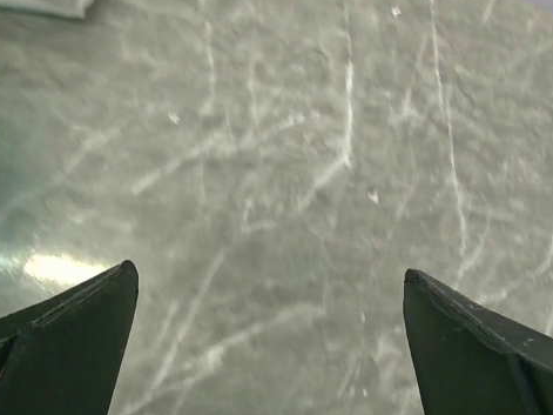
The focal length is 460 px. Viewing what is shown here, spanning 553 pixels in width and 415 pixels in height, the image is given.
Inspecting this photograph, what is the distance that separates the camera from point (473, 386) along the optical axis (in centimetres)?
9.1

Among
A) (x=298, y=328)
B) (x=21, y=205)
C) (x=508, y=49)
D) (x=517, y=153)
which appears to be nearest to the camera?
(x=21, y=205)

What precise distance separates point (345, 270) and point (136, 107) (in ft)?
0.67

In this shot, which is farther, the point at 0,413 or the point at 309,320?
the point at 309,320

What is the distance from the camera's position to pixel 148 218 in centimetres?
33.1

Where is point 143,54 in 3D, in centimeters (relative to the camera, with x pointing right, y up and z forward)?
(-10.3, 11.8, 36.2)

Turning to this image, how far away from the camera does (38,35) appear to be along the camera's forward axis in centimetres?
34.1

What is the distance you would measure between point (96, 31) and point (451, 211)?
1.090 ft

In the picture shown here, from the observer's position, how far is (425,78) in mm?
447

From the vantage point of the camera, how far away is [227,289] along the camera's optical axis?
1.098 feet

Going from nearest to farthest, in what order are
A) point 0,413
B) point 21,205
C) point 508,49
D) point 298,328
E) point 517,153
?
point 0,413
point 21,205
point 298,328
point 517,153
point 508,49

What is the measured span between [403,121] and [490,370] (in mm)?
367

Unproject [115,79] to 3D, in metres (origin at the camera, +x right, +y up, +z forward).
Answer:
(-0.121, 0.096, 0.350)

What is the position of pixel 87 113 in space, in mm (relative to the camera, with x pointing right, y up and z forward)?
(-137, 68, 337)

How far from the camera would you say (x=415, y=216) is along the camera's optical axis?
40.1 centimetres

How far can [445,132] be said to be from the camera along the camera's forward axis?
1.434ft

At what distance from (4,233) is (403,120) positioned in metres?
0.33

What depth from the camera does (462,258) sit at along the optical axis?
1.331ft

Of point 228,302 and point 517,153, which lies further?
point 517,153

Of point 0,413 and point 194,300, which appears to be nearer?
point 0,413

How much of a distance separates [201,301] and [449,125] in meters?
0.29

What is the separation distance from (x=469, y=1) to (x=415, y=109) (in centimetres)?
16.3

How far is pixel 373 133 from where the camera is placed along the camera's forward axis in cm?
41.1
